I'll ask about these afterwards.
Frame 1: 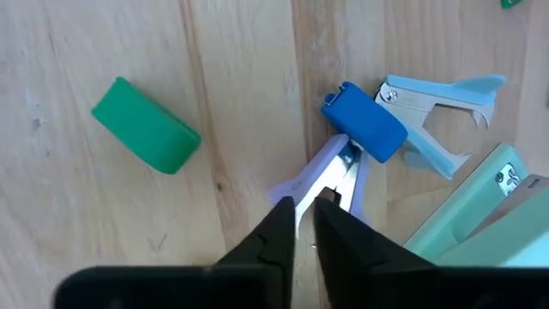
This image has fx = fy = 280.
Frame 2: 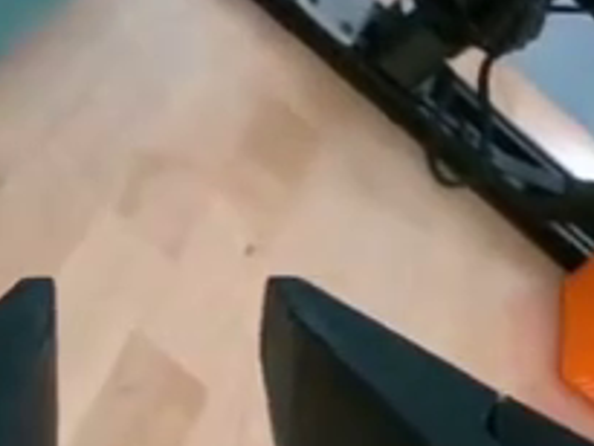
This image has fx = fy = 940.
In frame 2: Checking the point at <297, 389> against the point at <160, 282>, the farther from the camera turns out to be the point at <160, 282>.
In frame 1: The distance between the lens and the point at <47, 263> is 120 mm.
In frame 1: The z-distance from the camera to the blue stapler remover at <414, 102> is 130 mm.
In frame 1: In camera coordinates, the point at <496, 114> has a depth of 164 mm.
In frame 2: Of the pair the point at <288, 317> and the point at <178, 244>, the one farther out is the point at <178, 244>.
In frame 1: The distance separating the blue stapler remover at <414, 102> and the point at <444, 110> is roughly 37 mm.
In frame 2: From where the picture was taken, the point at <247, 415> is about 477 mm away.
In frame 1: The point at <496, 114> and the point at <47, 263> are 246 mm apart.
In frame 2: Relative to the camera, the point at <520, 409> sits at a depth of 80 mm.
